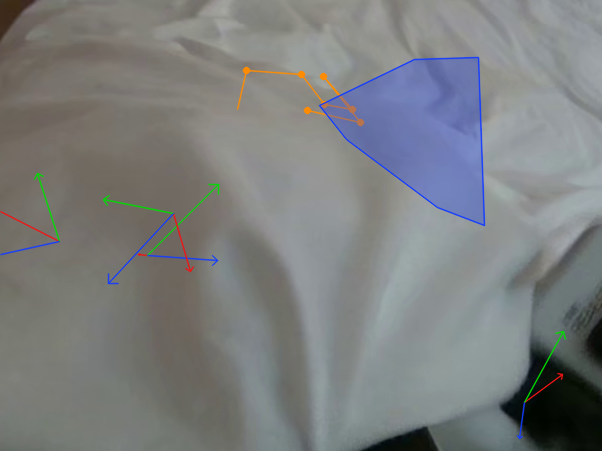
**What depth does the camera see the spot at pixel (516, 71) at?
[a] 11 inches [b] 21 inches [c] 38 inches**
[c]

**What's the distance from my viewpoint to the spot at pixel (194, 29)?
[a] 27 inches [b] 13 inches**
[a]

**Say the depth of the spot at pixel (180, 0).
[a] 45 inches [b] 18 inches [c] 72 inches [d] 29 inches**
[d]

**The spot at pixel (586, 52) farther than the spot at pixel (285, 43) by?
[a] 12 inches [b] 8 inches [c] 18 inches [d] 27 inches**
[c]

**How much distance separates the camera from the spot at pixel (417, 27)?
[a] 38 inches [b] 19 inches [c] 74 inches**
[a]

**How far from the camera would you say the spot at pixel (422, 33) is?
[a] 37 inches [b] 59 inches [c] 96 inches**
[a]

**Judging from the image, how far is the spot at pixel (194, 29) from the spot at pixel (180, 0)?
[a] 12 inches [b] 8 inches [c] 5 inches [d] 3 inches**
[d]

